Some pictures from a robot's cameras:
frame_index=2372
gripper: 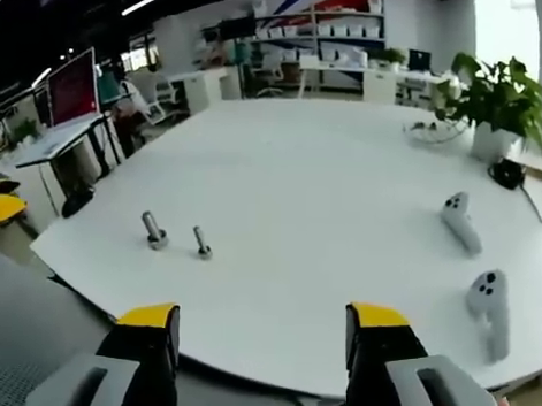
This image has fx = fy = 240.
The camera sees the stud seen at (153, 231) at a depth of 365 mm.
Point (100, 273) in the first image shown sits 333 mm from the camera.
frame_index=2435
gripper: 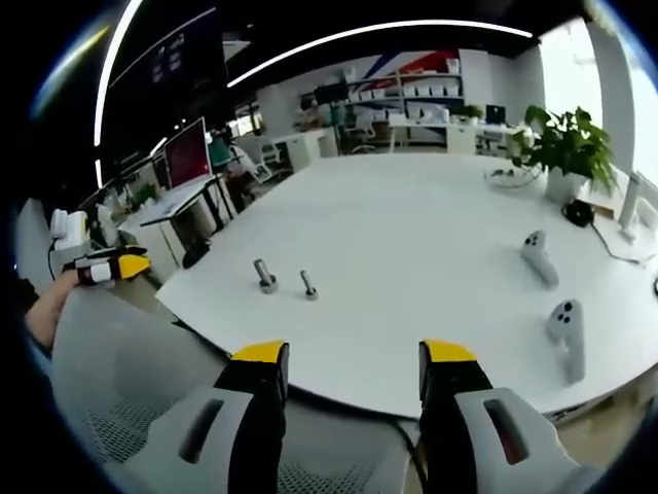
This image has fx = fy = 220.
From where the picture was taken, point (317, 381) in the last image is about 240 mm away.
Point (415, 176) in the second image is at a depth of 759 mm.
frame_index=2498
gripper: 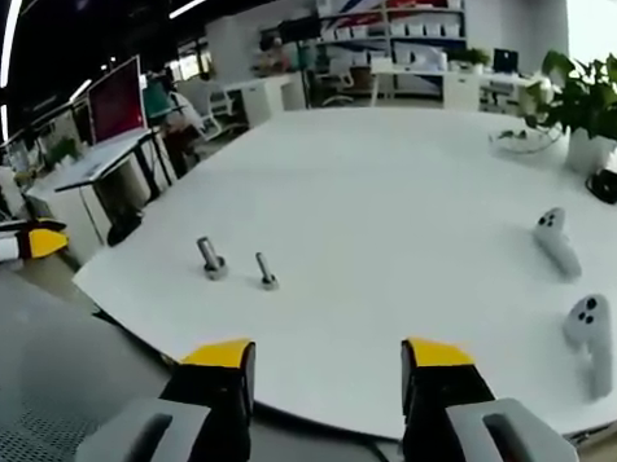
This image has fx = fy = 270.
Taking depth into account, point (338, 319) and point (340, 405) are 107 mm apart.
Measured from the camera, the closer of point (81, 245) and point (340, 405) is point (340, 405).
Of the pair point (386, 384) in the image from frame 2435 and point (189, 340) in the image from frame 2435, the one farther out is point (189, 340) in the image from frame 2435.
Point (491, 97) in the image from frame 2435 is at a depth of 3248 mm.
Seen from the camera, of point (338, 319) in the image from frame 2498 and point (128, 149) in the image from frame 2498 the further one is point (128, 149) in the image from frame 2498.
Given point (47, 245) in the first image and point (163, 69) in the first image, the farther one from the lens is point (163, 69) in the first image.
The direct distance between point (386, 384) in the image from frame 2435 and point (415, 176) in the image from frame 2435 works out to 723 mm.
